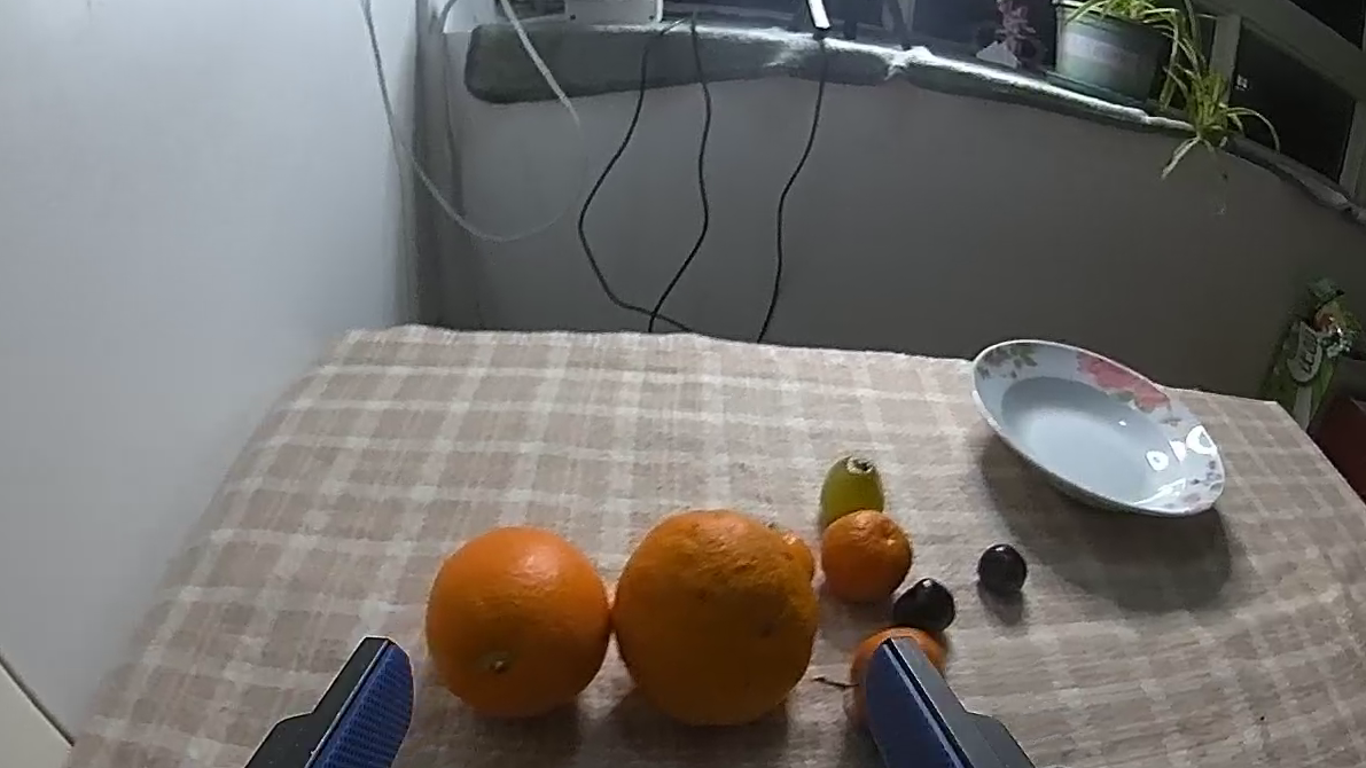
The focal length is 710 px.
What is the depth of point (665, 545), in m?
0.225
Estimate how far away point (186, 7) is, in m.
0.256
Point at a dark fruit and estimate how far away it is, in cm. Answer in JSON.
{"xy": [923, 609], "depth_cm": 26.5}
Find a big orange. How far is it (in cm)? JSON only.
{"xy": [712, 598], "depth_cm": 21.4}
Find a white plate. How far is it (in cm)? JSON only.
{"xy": [1083, 417], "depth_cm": 39.9}
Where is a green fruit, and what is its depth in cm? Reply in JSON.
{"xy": [853, 485], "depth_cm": 31.6}
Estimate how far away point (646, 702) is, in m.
0.248
